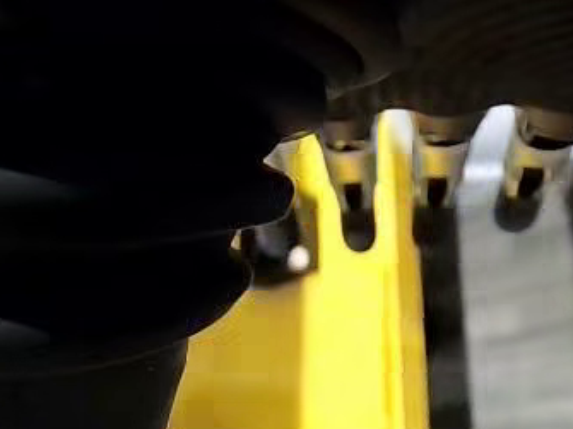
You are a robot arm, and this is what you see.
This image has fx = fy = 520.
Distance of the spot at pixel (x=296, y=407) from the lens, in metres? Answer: That's 0.591 metres.
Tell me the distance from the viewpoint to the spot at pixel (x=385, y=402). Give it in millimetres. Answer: Looks like 512 millimetres.
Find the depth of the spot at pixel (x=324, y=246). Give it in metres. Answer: Depth: 0.626 metres.
